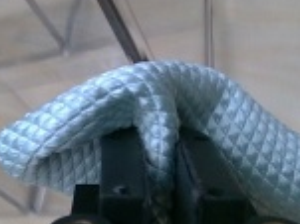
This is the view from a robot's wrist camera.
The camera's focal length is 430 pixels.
Compute the depth of the point at 237,141 in camera coordinates. -> Roughly 10.2 centimeters
Which is closer to where the photo was taken from, the point at 143,171 or the point at 233,125? -> The point at 143,171
What's the z-distance of the point at 76,159 from the camera? -> Roughly 9.7 centimeters
How far is the point at 257,204 from me, looking through this camera? -> Roughly 9.9 centimeters
how far between the point at 115,155 and the point at 76,159 -> Roughly 1.4 centimeters
delta depth the point at 124,58 vs the point at 115,155? -> Roughly 13.7 centimeters
